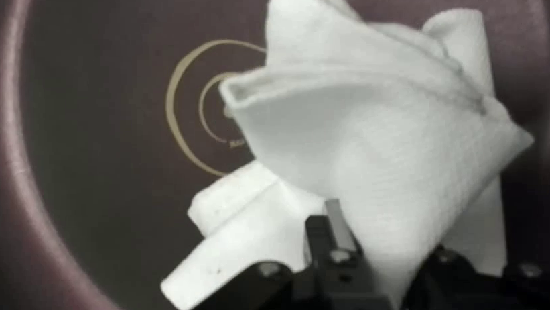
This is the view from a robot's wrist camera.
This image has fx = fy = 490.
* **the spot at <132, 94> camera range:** 22.2 centimeters.
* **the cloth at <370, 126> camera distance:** 14.0 centimeters.
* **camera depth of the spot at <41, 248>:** 24.3 centimeters.
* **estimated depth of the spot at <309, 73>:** 14.6 centimeters.
